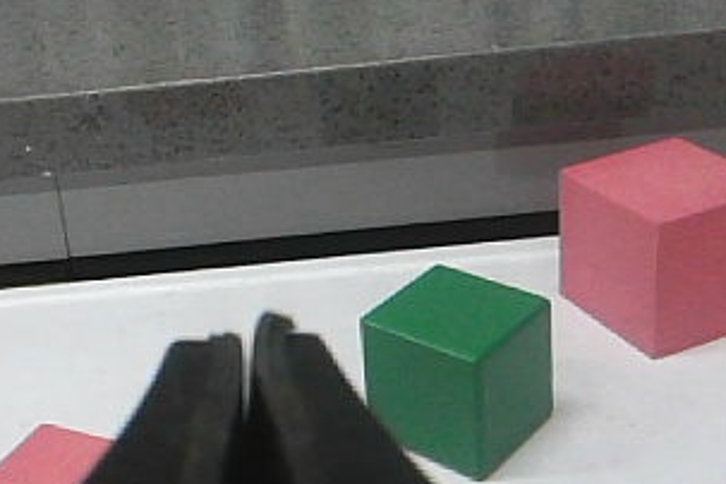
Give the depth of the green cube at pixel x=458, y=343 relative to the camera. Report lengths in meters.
about 0.398 m
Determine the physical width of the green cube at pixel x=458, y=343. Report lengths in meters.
about 0.065 m
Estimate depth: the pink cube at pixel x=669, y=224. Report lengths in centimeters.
about 44.1 cm
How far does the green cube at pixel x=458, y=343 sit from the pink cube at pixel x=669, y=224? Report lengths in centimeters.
about 10.4 cm
